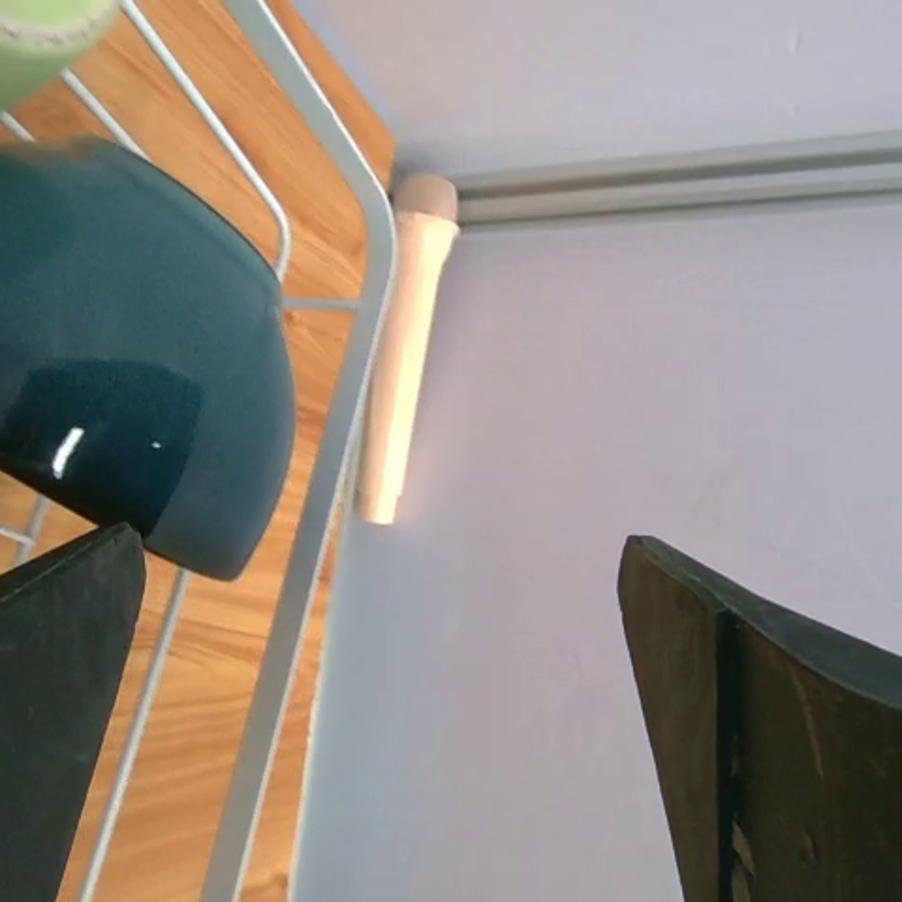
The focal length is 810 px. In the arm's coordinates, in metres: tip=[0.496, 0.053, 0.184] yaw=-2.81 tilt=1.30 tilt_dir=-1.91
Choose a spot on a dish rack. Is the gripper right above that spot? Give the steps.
Dish rack: at (292, 615)
Where the gripper would land: (189, 532)
Offset right in the picture: about 0.059 m
Offset up in the picture: about -0.031 m
Picture right, in the arm's axes = (cos(yaw), sin(yaw)) = (cos(-2.81), sin(-2.81)) = (-0.946, -0.326)
Picture up, in the arm's axes = (-sin(yaw), cos(yaw)) = (0.326, -0.946)
Move = offset right * picture right + offset up * picture up = 0.059 * (-0.946, -0.326) + (-0.031) * (0.326, -0.946) = (-0.066, 0.010) m
Target = tip + move = (0.496, 0.053) + (-0.066, 0.010) = (0.430, 0.063) m
Length of the move = sqrt((-0.066)^2 + 0.010^2) = 0.067 m
Lined up (within 0.02 m)? 0.067 >= 0.02, so no
